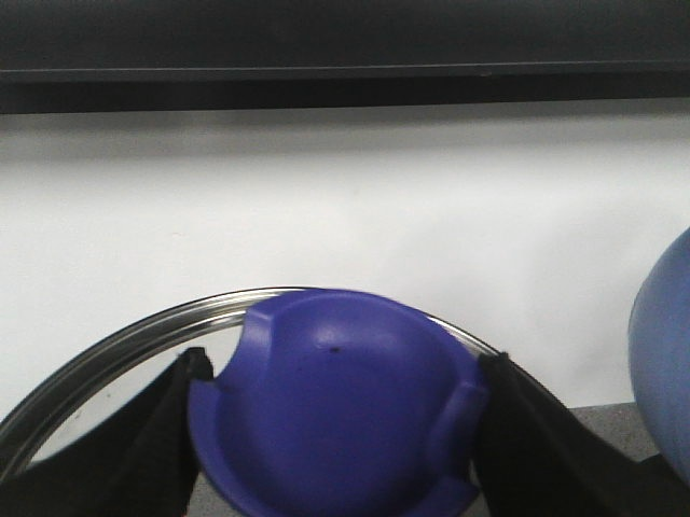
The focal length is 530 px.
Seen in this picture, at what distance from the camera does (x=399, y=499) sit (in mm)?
95

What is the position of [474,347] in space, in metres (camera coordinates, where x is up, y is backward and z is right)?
(-0.037, -0.181, 0.044)

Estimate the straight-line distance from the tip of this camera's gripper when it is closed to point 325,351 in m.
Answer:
0.009

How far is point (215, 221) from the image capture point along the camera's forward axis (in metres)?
0.382

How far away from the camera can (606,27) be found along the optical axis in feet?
1.010

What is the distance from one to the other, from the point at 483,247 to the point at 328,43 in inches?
8.22

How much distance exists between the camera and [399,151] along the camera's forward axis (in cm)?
37.6

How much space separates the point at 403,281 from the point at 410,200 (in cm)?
6.9

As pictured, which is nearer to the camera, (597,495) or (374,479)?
(597,495)

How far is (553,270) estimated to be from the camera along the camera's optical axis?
436 millimetres

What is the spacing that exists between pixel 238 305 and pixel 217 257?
219mm

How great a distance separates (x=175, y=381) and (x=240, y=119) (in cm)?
28.2

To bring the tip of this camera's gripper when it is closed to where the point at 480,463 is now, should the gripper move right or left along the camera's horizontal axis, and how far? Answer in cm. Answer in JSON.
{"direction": "right", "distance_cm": 2.7}

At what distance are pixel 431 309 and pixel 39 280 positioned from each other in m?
0.298

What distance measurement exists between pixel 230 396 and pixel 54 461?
1.36 inches

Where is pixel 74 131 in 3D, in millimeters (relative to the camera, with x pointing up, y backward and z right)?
(67, -343, -173)

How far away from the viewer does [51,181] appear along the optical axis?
35.5 cm

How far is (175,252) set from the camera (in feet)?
1.276

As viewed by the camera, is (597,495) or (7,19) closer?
(597,495)

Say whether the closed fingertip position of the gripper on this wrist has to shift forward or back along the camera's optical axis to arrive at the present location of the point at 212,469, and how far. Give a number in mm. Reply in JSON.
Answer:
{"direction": "back", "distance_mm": 28}

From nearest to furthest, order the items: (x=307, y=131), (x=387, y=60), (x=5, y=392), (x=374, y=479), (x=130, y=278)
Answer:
(x=374, y=479), (x=387, y=60), (x=307, y=131), (x=130, y=278), (x=5, y=392)

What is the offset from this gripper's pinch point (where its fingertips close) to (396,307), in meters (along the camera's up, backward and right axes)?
(0.017, -0.005, 0.012)

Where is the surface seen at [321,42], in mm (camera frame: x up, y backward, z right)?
(105, -287, -13)

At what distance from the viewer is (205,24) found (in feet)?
0.928

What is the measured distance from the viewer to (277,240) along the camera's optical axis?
0.394 metres

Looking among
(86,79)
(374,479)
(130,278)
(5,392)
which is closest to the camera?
(374,479)
